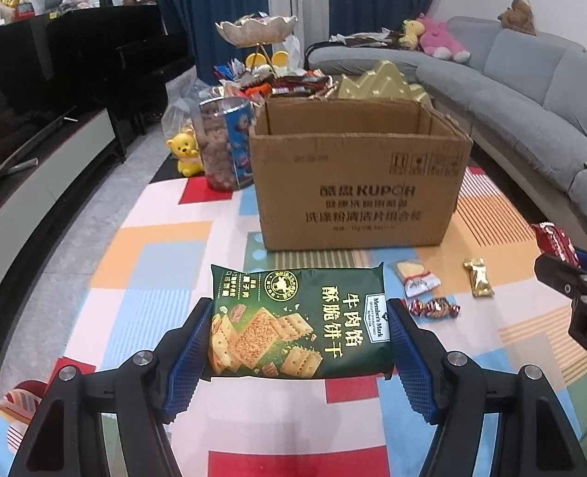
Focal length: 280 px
Q: How far away does the point at (353, 189) sit from the point where this was shot in mm? Don't use digits.
A: two hundred eighty-three millimetres
Q: In terms of distance to the camera, which is greater: the point at (417, 179) or the point at (451, 94)?
A: the point at (451, 94)
Q: Q: distance between the point at (417, 179) and the point at (273, 294) in mm? Don't use digits.
A: two hundred twenty-four millimetres
Q: What distance separates the point at (140, 304) from the camera in mm? Don't use digits.
A: three hundred six millimetres
Q: What's the depth of the point at (273, 294) in this frame in mm? Don't use digits.
A: one hundred fourteen millimetres
Q: Say the depth of the point at (452, 315). I need it in mm. Don't use digits.
A: two hundred sixty-four millimetres
